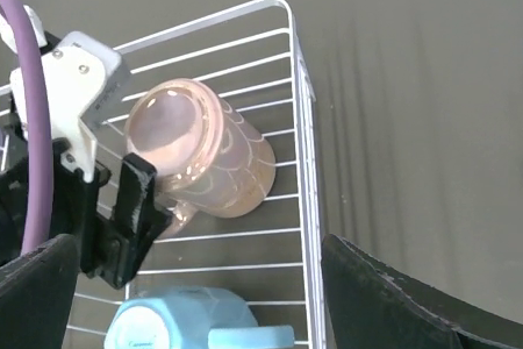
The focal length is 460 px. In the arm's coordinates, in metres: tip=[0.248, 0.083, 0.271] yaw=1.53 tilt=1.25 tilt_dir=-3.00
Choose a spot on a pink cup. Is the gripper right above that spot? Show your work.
Pink cup: at (199, 161)
Where the gripper would land: (359, 297)
Gap right in the picture: about -0.065 m
Gap up in the picture: about 0.079 m
Picture right, in the arm's axes = (cos(yaw), sin(yaw)) = (cos(1.53), sin(1.53)) = (0.041, 0.999)
Picture up, in the arm's axes = (-sin(yaw), cos(yaw)) = (-0.999, 0.041)
Move = gap right * picture right + gap up * picture up = -0.065 * (0.041, 0.999) + 0.079 * (-0.999, 0.041) = (-0.082, -0.062) m
Target = tip + move = (0.248, 0.083) + (-0.082, -0.062) = (0.166, 0.021) m
Length of the move = sqrt((-0.082)^2 + (-0.062)^2) = 0.103 m
Lined up (within 0.02 m)? 0.103 >= 0.02, so no
